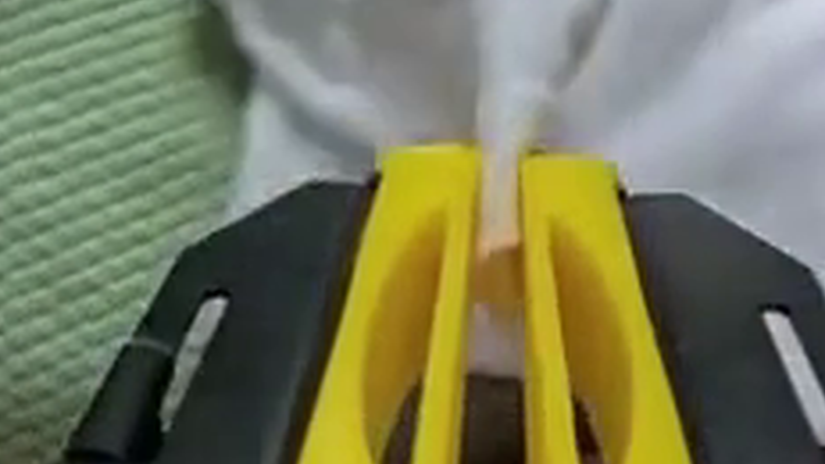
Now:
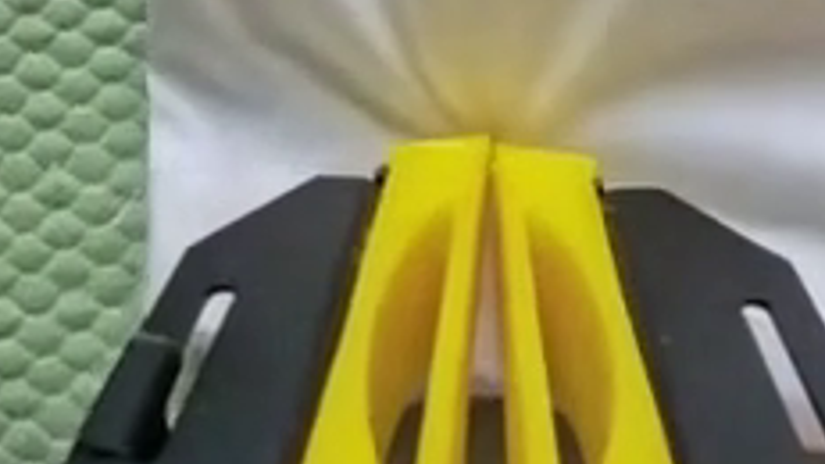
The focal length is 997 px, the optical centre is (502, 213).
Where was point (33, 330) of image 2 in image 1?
[70, 202]
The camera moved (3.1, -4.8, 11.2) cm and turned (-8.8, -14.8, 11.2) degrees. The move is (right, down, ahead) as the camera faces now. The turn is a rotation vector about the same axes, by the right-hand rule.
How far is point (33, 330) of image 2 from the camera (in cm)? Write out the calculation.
Same point in image 1: (70, 202)
Lens distortion: too large to triangulate
Depth by eye ≈ 16.2 cm
